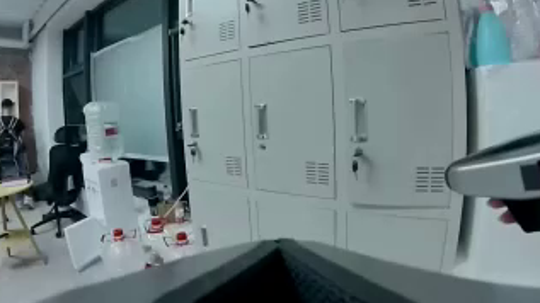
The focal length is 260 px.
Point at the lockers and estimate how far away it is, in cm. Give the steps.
Position in the image: (309, 109)
Edge pixels: (290, 52), (293, 193)
Span in pixels = sqrt((293 - 290)^2 + (193 - 52)^2) = 141 px
True span: about 41.0 cm
Distance = focal length * true span / span in pixels = 260 * 41.0 / 141 = 75.6 cm
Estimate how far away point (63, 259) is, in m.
1.666
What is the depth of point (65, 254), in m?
1.742
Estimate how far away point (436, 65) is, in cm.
53.6
